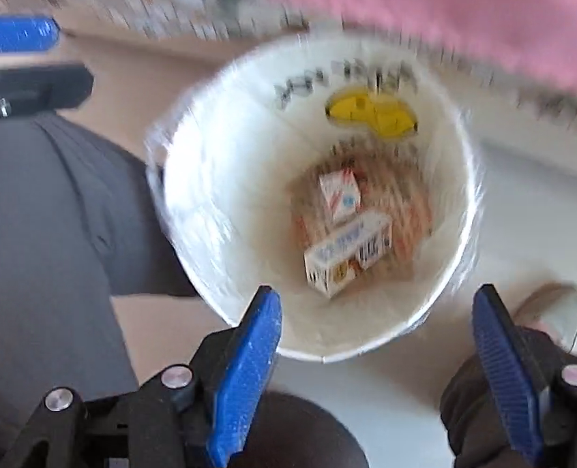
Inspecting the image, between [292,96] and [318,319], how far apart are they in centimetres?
21.4

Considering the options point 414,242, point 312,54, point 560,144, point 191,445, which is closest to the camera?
point 191,445

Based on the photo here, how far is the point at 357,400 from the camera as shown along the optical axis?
0.554m

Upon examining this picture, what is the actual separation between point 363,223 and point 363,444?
1.054ft

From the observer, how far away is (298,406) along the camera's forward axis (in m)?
0.516

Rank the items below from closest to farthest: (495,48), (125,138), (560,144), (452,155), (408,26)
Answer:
(495,48) < (408,26) < (452,155) < (560,144) < (125,138)

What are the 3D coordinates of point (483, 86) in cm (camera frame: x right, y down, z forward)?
(14.6, -11.2, 27.8)

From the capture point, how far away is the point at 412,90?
32.1cm

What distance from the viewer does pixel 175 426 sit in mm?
70

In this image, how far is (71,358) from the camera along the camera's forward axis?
0.825 ft

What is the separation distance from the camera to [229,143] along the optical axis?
1.250 feet

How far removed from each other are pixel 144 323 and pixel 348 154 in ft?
1.542

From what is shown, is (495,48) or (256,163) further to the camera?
(256,163)

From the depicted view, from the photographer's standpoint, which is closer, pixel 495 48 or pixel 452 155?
pixel 495 48

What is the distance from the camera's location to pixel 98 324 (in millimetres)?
290

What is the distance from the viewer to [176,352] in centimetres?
69.0

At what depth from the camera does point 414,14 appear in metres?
0.171

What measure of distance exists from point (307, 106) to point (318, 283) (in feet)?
0.660

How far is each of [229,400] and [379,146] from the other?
1.475 feet

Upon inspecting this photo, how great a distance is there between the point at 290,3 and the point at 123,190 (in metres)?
0.208

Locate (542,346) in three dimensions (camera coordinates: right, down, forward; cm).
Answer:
(5.5, 2.7, 7.9)

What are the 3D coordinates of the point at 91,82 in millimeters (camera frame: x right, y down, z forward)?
(-80, -56, 144)

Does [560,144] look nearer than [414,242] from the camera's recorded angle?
Yes
